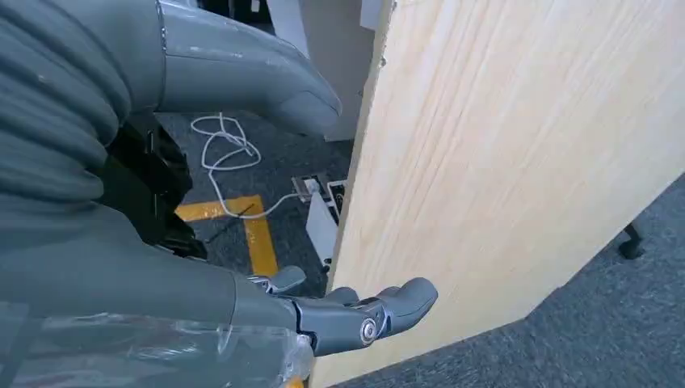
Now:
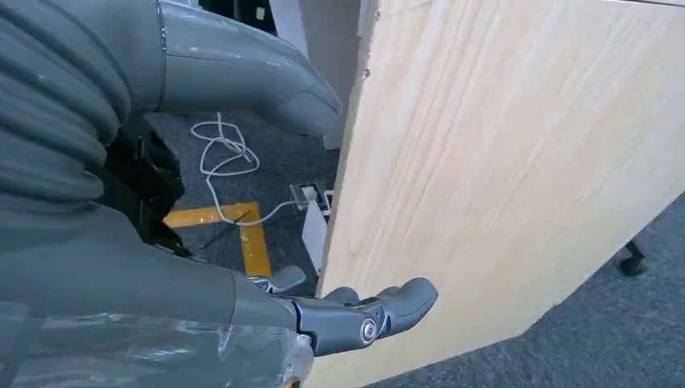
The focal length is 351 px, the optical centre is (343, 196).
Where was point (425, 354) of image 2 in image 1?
[431, 339]
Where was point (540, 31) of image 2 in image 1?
[548, 17]
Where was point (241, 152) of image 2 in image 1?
[243, 146]
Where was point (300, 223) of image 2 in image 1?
[304, 215]
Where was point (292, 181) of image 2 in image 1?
[293, 174]
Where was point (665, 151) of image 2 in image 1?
[665, 134]
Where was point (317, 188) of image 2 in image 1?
[319, 180]
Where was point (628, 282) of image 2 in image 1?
[626, 265]
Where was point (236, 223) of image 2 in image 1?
[240, 216]
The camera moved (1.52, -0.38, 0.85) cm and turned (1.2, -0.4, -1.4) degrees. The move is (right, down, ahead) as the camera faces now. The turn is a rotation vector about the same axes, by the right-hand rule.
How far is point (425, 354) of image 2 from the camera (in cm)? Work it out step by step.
Match in image 1: (431, 339)
Lens distortion: small
Without the rotation = (431, 339) rotated by (-1.2, 0.4, 1.4) degrees = (431, 350)
Disparity in x = 431 − 425 = 6 px, too small to triangulate
Estimated depth ≈ 72.7 cm
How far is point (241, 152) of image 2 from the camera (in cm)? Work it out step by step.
Match in image 1: (243, 146)
Lens distortion: small
Without the rotation = (243, 146) rotated by (-1.2, 0.4, 1.4) degrees = (247, 151)
Disparity in x = 247 − 241 = 6 px, too small to triangulate
Estimated depth ≈ 121.9 cm
